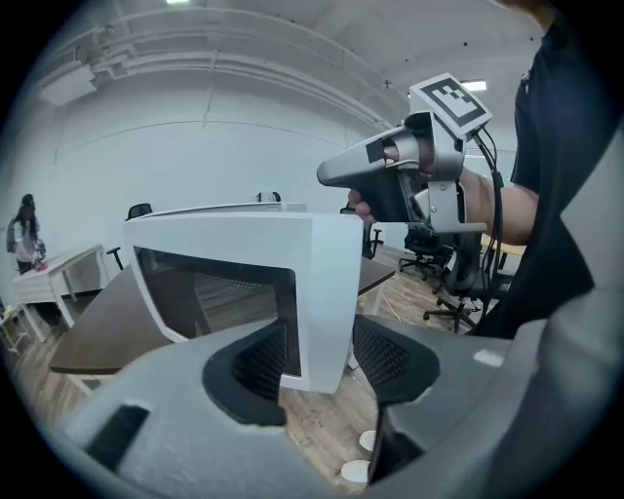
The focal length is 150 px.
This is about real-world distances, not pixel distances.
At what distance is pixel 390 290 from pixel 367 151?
1.919 metres

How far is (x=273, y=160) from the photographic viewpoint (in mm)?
1950

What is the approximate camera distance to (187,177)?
140.0 cm

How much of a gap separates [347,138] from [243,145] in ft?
6.665

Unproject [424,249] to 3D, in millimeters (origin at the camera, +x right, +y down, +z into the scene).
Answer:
(1678, 25, 1983)

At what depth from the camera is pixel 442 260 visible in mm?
1611

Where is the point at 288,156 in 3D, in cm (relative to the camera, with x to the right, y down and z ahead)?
(-43.5, -141.5, 205.0)

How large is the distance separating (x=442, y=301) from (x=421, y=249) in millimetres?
928

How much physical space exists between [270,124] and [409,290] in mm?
3051

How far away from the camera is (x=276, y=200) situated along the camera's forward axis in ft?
6.748

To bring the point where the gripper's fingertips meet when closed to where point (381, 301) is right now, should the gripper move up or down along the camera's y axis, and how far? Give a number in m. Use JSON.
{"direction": "down", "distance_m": 0.546}

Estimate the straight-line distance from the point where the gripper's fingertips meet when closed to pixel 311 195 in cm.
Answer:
253.6

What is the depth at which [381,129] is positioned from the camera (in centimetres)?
247.1

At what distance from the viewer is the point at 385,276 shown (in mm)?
542

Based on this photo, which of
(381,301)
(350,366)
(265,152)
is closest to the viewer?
(350,366)

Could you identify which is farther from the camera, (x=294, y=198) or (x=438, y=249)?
(x=294, y=198)

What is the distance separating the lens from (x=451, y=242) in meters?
1.458

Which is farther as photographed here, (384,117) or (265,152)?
(384,117)

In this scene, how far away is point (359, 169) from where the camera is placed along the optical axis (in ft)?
0.412

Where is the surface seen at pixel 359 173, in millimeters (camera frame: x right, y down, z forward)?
(41, -70, 129)

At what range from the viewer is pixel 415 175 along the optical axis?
0.123 meters

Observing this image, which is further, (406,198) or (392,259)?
(392,259)

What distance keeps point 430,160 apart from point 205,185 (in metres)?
2.232

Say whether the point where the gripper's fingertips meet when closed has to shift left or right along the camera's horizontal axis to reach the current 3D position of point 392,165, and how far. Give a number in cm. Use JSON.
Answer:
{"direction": "right", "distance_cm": 6.0}

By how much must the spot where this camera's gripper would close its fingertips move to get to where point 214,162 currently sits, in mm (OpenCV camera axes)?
(-1323, -1164, 1425)

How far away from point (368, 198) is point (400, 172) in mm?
46

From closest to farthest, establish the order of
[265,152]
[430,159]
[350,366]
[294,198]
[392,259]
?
[430,159] → [350,366] → [265,152] → [294,198] → [392,259]
